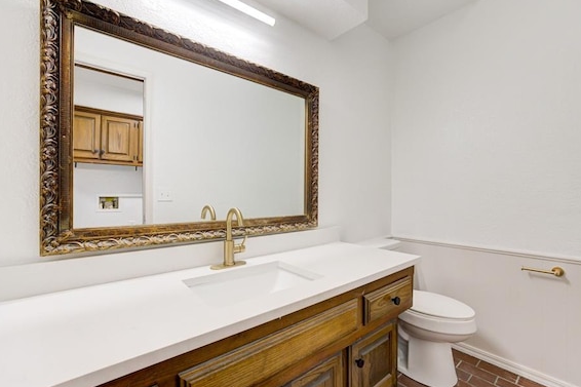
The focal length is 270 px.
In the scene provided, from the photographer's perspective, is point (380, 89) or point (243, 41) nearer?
point (243, 41)

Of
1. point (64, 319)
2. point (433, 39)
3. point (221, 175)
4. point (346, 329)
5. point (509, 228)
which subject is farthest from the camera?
point (433, 39)

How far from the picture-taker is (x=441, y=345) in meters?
1.60

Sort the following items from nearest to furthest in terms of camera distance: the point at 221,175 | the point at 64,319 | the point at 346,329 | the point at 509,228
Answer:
the point at 64,319 → the point at 346,329 → the point at 221,175 → the point at 509,228

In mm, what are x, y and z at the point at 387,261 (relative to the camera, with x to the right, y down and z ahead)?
(488, 338, 1318)

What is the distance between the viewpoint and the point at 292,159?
1.68m

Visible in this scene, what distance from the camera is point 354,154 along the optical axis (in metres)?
2.06

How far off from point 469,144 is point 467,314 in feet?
3.90

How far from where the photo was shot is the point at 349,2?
4.83ft

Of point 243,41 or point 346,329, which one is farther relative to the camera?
point 243,41

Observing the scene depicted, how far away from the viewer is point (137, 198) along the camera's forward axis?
1132 millimetres

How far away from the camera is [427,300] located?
1.75 m

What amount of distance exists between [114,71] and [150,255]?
75cm

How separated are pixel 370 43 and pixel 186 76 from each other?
64.5 inches

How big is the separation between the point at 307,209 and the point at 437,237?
118cm

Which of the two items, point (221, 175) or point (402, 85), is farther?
point (402, 85)

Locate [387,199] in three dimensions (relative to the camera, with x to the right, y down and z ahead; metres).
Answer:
(0.88, 0.06, 2.39)

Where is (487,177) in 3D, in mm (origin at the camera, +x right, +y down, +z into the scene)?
(1400, -117, 1853)

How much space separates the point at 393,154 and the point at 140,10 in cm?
207

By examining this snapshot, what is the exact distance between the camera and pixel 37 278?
3.00ft

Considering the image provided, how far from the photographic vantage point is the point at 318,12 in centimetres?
155

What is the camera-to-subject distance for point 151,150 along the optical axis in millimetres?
1170

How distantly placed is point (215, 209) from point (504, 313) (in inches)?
79.0
